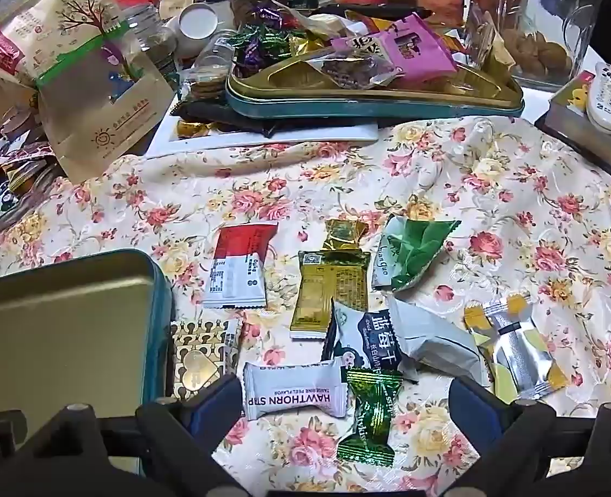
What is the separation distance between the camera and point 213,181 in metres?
0.368

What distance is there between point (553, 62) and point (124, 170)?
500mm

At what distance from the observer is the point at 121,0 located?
1.719 ft

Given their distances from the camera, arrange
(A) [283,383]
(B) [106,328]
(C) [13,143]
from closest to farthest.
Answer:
(A) [283,383]
(B) [106,328]
(C) [13,143]

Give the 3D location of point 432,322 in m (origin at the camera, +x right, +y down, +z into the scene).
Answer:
(0.072, 0.042, 0.221)

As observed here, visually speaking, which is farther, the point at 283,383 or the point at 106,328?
the point at 106,328

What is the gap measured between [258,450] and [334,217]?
0.612 ft

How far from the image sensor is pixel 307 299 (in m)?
0.272

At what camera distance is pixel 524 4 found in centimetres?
36.2

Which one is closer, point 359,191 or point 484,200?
point 484,200

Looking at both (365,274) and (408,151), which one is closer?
(365,274)

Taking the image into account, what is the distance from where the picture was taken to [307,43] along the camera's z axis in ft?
1.224

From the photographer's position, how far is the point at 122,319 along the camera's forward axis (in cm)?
28.9

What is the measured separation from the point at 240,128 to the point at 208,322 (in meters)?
0.201

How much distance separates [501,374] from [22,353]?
1.224 feet

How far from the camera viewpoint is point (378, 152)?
1.159 ft

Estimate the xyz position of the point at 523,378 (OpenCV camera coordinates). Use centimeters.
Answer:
(13.5, 8.0, 21.7)

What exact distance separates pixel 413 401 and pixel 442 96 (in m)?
0.275

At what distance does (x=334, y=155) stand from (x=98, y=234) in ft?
0.769

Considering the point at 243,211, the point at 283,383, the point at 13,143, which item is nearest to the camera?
the point at 283,383

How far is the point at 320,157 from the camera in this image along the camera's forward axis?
367mm

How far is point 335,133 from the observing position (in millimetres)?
363

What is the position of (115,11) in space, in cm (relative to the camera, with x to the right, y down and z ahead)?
(-22.8, -27.9, 37.8)
